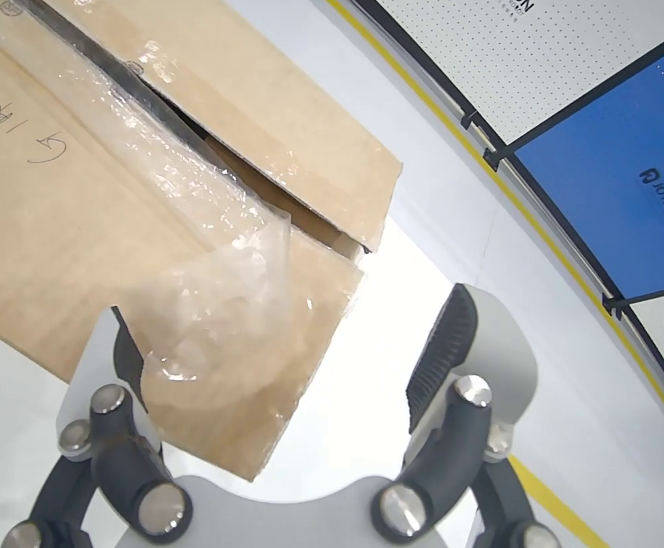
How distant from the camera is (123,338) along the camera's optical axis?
9.3cm

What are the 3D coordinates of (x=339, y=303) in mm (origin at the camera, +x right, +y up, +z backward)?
(3, -19, -181)

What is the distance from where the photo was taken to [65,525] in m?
0.062

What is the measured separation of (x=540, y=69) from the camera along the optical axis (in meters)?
1.834

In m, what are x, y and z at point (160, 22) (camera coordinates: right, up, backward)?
(-0.099, 0.146, -0.172)

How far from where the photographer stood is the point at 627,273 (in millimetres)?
2454

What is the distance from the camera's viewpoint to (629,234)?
2.257m

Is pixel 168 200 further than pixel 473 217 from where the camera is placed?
No

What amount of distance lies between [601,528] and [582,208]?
190.7 cm

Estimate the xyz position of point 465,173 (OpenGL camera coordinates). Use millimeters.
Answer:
(807, 593, -2042)

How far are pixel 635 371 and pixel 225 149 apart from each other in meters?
3.542

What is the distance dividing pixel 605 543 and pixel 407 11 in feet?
10.601

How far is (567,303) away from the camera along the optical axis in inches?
89.22

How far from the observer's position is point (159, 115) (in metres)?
0.159

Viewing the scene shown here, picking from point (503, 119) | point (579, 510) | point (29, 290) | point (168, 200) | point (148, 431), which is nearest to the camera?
point (148, 431)

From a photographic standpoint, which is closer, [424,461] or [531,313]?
[424,461]

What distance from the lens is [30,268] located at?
0.113 metres

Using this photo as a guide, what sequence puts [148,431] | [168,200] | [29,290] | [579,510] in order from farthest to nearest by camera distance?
[579,510] > [168,200] > [29,290] > [148,431]

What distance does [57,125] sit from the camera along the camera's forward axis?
133 mm

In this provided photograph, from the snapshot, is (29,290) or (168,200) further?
(168,200)

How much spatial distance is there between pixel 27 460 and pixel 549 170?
2.719m

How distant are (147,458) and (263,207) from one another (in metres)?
0.135

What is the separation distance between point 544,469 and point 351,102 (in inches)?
80.24
